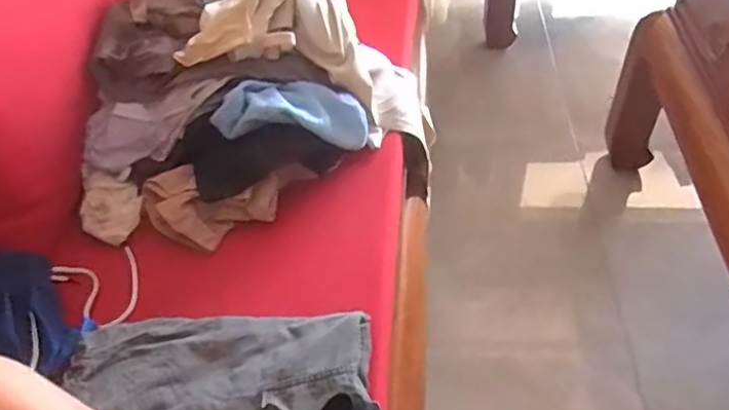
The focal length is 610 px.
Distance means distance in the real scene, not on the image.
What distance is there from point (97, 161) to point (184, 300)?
0.246 meters

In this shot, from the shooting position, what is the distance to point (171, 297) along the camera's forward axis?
0.696 metres

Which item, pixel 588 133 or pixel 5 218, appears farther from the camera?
pixel 588 133

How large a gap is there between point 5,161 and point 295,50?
0.376 m

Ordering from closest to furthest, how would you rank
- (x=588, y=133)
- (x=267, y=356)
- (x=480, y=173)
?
(x=267, y=356) → (x=588, y=133) → (x=480, y=173)

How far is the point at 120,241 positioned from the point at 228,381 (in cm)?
27.7

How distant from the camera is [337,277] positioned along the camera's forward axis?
0.721 meters

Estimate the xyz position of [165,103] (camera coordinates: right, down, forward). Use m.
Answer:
(-0.261, -0.133, 0.798)

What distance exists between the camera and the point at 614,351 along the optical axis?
3.714 feet

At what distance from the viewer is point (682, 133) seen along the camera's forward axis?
107.2 cm

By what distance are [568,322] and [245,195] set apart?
0.751 m

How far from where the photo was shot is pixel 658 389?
3.555 feet

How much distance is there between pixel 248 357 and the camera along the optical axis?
591 millimetres

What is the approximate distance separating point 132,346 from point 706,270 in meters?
1.025

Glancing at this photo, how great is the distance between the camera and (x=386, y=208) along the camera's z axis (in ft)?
2.525

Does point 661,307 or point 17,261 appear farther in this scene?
point 661,307

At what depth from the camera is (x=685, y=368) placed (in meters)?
1.105

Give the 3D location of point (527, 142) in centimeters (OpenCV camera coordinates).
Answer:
(46.5, -17.9, 173.5)

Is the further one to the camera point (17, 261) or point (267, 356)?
point (17, 261)

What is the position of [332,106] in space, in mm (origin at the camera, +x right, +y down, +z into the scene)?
(-41, -126, 777)

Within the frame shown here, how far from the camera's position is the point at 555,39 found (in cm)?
194.2

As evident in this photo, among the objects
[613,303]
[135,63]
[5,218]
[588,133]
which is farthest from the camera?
[588,133]

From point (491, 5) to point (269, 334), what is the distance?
1457 millimetres
